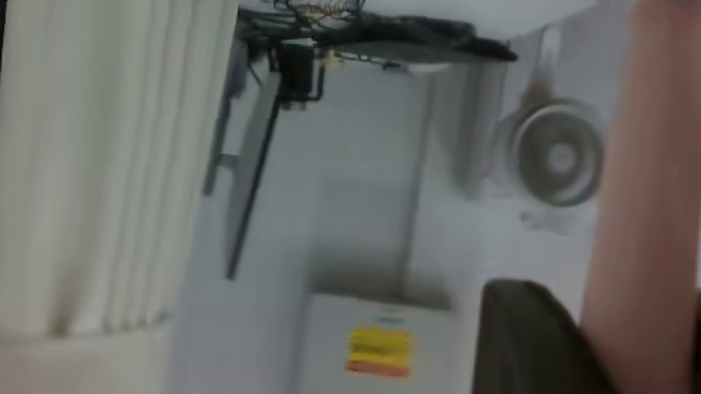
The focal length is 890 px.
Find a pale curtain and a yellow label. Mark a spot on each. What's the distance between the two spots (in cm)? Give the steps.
Pale curtain: pixel (109, 139), depth ≈ 66.5 cm
Yellow label: pixel (375, 353), depth ≈ 224.6 cm
Gap across the image ≈ 75.3 cm
Depth gap = 224.6 − 66.5 = 158.1 cm
Total distance = √(gap across the image² + depth gap²) = √(75.3² + 158.1²) = 175.1 cm
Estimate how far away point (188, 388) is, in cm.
229.6
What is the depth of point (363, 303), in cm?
224.8
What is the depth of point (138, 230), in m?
0.709
